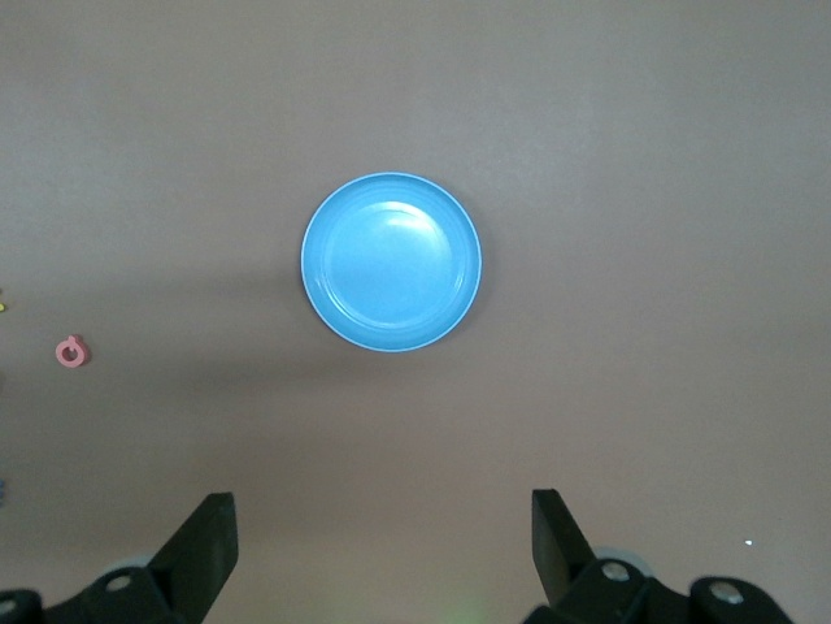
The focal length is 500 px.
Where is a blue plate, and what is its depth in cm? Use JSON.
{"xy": [391, 256], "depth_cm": 56.9}
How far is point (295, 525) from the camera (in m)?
0.639
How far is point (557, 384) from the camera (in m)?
0.608
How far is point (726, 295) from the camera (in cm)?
58.9
